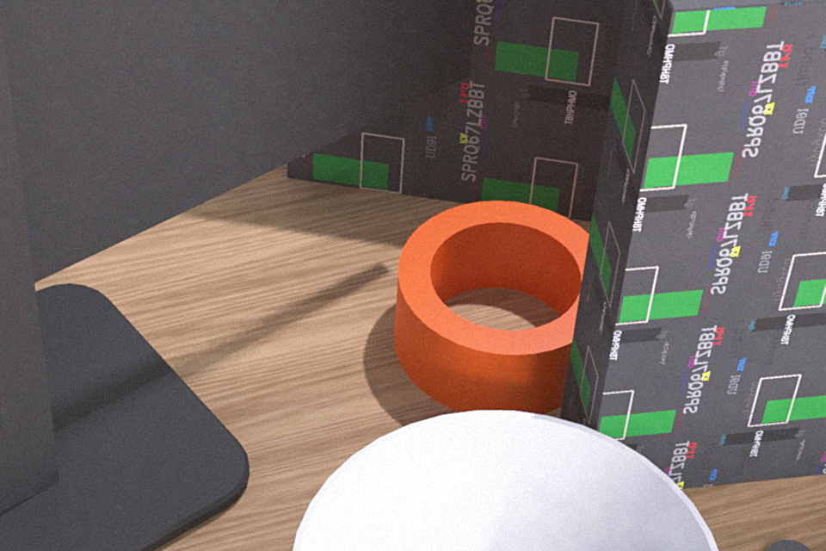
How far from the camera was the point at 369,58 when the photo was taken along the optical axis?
0.910 metres

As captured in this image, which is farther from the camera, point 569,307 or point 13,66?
point 569,307

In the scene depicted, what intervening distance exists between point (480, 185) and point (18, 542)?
12.90 inches

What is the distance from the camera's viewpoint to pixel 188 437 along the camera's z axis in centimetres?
93.0

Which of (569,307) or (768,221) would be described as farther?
(569,307)

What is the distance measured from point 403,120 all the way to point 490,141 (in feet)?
0.159

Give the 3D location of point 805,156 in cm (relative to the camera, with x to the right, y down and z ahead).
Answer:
(16.0, -4.8, 78.6)

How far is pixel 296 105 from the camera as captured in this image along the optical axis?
896 mm

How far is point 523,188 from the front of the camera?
3.458 ft

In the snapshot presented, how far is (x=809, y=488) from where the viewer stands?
940 mm

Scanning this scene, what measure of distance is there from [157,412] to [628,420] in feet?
0.753

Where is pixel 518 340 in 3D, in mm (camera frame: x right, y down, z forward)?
(51, 31, 934)

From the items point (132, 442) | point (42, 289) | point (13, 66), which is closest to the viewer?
point (13, 66)

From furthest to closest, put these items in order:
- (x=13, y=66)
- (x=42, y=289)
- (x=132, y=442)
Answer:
1. (x=42, y=289)
2. (x=132, y=442)
3. (x=13, y=66)

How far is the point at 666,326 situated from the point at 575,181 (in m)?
0.212

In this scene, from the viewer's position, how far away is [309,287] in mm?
1019

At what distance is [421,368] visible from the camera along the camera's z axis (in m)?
0.962

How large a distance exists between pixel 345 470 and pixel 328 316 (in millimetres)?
154

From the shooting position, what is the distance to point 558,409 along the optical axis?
968 mm

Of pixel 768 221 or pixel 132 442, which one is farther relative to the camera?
pixel 132 442

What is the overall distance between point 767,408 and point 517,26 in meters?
0.232

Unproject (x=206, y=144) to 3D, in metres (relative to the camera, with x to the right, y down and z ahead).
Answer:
(-0.093, -0.059, 0.872)

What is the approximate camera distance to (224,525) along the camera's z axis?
0.907 metres
